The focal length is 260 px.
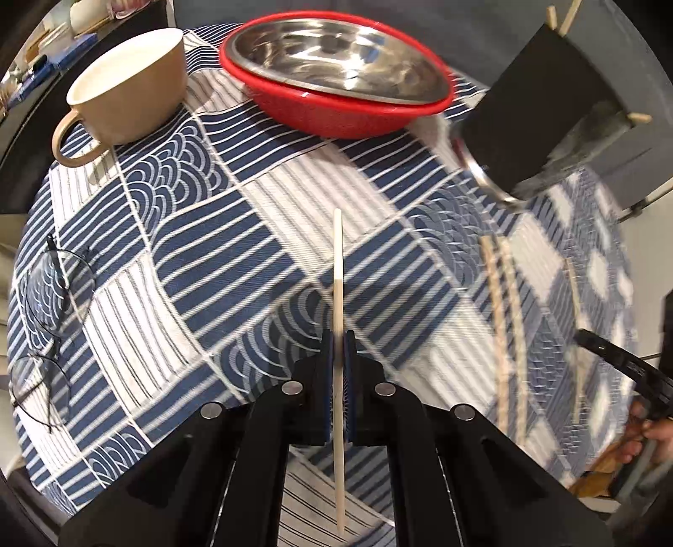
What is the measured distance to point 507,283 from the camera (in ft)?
0.594

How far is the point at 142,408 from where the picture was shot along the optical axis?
10.0 cm

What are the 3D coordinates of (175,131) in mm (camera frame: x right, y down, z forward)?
(-120, -108, 145)

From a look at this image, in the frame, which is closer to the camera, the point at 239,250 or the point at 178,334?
the point at 178,334

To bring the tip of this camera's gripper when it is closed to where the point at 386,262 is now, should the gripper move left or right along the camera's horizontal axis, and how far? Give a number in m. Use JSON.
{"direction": "right", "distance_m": 0.032}

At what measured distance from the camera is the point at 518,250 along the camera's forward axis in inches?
7.74

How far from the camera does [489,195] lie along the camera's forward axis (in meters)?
0.203

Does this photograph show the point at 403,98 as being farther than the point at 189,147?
No

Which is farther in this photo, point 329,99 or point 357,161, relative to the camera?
point 357,161

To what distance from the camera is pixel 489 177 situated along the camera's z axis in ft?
0.631

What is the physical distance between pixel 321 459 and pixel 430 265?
13.9 cm

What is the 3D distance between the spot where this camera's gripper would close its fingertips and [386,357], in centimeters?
3.5

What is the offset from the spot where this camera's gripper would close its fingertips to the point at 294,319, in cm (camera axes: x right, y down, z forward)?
(-2.1, -1.1, 0.5)

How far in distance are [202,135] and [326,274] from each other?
13.6 centimetres

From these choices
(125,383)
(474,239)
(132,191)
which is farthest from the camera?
(474,239)

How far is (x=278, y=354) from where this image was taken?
0.422 ft

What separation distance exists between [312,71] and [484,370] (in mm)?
275

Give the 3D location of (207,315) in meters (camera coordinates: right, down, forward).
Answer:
(-0.068, 0.022, 0.124)

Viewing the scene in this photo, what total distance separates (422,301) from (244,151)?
0.154 meters

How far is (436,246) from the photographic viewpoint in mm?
171

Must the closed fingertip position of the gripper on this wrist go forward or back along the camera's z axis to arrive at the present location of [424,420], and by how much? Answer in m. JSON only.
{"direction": "back", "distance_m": 0.070}

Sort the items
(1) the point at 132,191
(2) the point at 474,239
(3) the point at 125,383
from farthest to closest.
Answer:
(2) the point at 474,239, (1) the point at 132,191, (3) the point at 125,383

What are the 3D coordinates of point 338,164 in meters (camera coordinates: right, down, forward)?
(0.002, -0.076, 0.170)

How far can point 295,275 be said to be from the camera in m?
0.142

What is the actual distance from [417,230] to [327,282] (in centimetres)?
7.5

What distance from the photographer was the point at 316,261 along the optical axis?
147 mm

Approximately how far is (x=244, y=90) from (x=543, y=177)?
0.268 m
